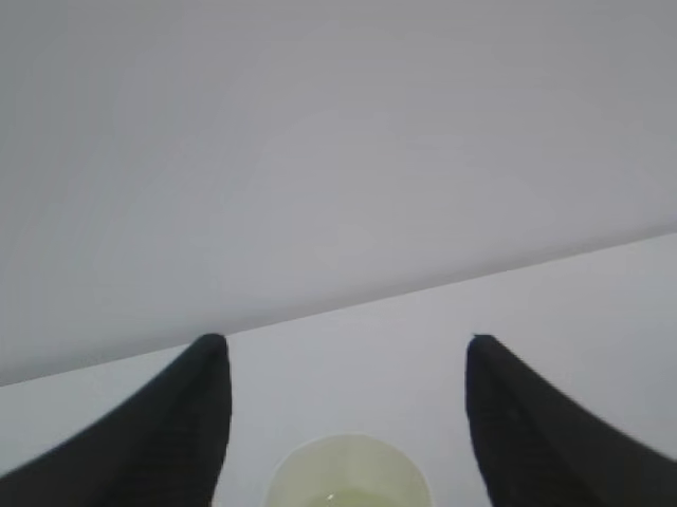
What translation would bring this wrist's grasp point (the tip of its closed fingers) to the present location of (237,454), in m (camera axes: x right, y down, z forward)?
(-0.069, 0.113, 0.226)

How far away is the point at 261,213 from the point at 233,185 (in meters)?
0.04

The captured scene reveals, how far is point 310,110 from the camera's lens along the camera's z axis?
41.7 centimetres

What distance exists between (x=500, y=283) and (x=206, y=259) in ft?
0.93

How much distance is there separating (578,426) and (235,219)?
0.39 m

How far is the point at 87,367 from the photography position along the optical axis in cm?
48.1

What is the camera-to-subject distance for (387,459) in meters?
0.23

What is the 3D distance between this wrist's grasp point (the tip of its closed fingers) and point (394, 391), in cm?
28.3

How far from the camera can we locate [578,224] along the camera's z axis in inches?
22.07

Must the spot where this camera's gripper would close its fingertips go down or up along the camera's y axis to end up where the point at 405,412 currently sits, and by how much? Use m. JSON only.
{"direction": "down", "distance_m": 0.093}

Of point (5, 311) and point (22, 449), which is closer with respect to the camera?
point (22, 449)

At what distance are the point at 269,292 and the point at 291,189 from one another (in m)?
0.11

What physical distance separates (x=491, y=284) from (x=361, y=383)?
187 millimetres

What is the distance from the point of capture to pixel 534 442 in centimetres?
8.0

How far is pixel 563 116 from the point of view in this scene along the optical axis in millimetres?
486

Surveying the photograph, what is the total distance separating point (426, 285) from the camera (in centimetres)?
54.8

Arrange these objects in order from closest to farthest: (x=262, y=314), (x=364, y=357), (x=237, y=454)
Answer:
(x=237, y=454) → (x=364, y=357) → (x=262, y=314)

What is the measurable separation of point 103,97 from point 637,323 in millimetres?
454

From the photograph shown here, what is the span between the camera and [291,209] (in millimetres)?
458

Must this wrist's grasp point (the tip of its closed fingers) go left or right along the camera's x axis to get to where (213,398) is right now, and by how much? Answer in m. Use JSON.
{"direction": "left", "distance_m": 0.028}

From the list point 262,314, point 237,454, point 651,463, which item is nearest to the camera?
point 651,463

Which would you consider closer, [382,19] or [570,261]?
[382,19]

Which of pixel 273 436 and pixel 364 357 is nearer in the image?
pixel 273 436

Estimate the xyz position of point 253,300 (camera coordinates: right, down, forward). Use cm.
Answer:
(-8.1, 6.1, 49.6)

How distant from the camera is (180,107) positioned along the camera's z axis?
39.0 cm

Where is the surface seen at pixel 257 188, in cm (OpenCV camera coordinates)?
(-6.9, -4.1, 43.9)

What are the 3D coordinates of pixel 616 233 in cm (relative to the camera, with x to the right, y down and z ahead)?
(30.9, -0.3, 58.4)
